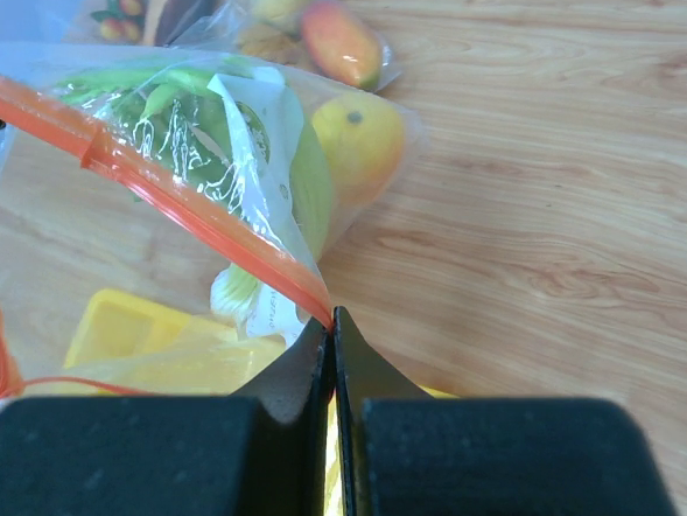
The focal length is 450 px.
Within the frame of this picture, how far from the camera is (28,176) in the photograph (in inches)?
22.20

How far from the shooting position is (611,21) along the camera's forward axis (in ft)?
1.24

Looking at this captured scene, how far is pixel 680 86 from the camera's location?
34.5 centimetres

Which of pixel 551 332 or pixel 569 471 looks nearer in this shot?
pixel 569 471

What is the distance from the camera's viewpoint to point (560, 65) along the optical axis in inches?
14.96

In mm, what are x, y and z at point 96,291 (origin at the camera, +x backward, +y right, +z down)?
(-472, -263, 35)

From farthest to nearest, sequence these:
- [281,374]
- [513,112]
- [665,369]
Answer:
[513,112]
[665,369]
[281,374]

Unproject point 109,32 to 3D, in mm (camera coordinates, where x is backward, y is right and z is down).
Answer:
(-543, -287, -276)

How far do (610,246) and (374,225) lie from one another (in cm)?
17.9

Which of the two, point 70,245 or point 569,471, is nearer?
point 569,471

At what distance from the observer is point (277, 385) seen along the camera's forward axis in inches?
3.34

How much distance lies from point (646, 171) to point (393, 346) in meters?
0.23

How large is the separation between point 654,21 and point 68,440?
1.560 ft

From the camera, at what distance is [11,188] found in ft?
1.87

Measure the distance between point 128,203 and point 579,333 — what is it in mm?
454

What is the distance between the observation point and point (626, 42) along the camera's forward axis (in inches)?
14.49

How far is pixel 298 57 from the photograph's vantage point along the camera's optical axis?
1.395 ft

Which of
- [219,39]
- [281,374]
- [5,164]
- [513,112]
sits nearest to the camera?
[281,374]

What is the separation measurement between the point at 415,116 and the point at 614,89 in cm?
15.8

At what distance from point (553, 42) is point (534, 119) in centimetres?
7.6

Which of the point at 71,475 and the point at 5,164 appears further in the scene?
the point at 5,164

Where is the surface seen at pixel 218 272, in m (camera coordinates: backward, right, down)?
(-0.430, -0.119, 0.014)

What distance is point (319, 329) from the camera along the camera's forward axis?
12.3 cm
